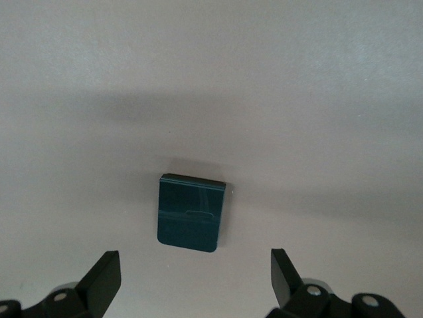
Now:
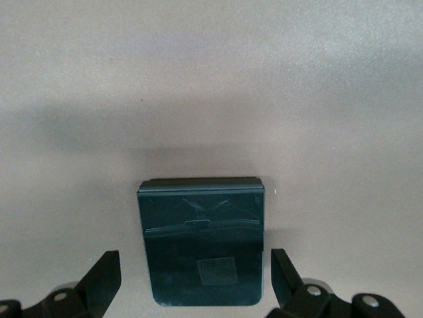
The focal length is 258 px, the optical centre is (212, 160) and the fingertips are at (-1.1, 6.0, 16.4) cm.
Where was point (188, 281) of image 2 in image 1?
[178, 232]
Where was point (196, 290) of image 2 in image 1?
[181, 238]
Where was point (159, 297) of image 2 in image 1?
[161, 237]
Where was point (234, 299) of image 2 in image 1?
[201, 246]
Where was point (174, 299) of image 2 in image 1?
[168, 240]
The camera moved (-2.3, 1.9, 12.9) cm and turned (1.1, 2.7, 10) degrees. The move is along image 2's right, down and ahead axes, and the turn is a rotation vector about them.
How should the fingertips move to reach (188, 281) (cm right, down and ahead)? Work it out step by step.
Same point in image 1: (178, 232)
Lens distortion: small
With the camera's turn undone = (178, 232) rotated by (-1.1, -2.7, -10) degrees = (179, 244)
Disparity in y = 244 − 281 = -37 px
Pixels from centre = 244 − 160 = 84 px
Depth = (focal length × move down − pixels from centre × move ahead) ÷ disparity = (258 × 1.9 − 84 × 12.9) ÷ (-37) = (490.2 − 1083.6) ÷ (-37) = -593.4 ÷ (-37) = 16.0 cm
Right of the camera = (x − centre x) × depth ÷ focal length = (188 − 212) × 16.0 ÷ 258 = -1.5 cm
Down from the camera = (y − centre y) × depth ÷ focal length = (281 − 160) × 16.0 ÷ 258 = 7.5 cm
From the fingertips = (right, down, depth) − fingertips = (-1.5, 7.5, 16.0) − (-1.1, 6.0, 16.4) = (-0.4, 1.5, -0.4) cm
Between the fingers? maybe
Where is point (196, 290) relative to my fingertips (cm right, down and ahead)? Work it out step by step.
Same point in image 1: (181, 238)
Lens distortion: small
With the camera's turn undone = (181, 238) rotated by (-1.1, -2.7, -10) degrees = (183, 249)
Disparity in y = 249 − 290 = -41 px
Pixels from centre = 249 − 160 = 89 px
Depth = (focal length × move down − pixels from centre × move ahead) ÷ disparity = (258 × 1.9 − 89 × 12.9) ÷ (-41) = (490.2 − 1148.1) ÷ (-41) = -657.9 ÷ (-41) = 16.0 cm
Right of the camera = (x − centre x) × depth ÷ focal length = (196 − 212) × 16.0 ÷ 258 = -1.0 cm
Down from the camera = (y − centre y) × depth ÷ focal length = (290 − 160) × 16.0 ÷ 258 = 8.1 cm
From the fingertips = (right, down, depth) − fingertips = (-1.0, 8.1, 16.0) − (-1.1, 6.0, 16.4) = (0.1, 2.1, -0.4) cm
Between the fingers? no
